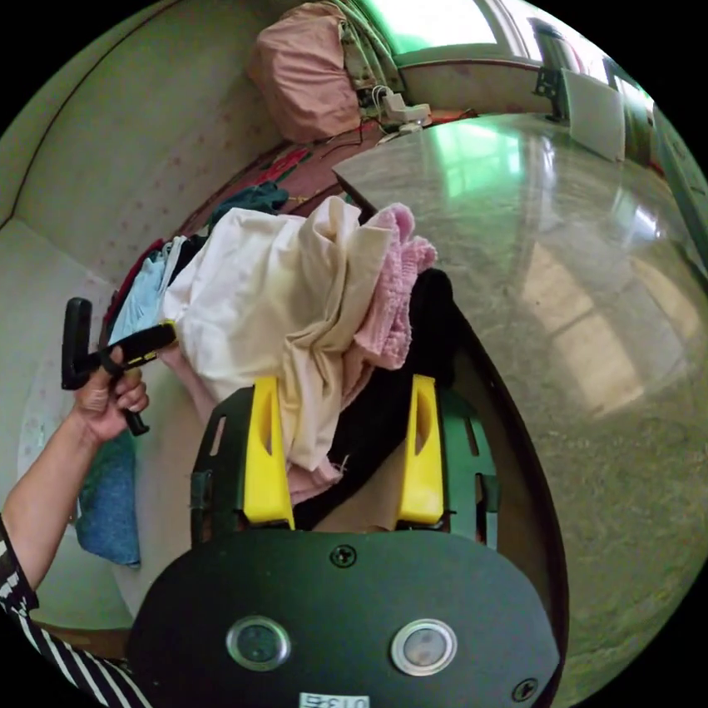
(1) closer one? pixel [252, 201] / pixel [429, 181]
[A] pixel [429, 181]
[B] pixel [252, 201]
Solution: A
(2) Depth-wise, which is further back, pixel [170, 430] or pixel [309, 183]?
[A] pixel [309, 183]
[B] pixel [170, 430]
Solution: A
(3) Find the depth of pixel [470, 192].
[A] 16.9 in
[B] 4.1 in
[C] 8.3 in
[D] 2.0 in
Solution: C
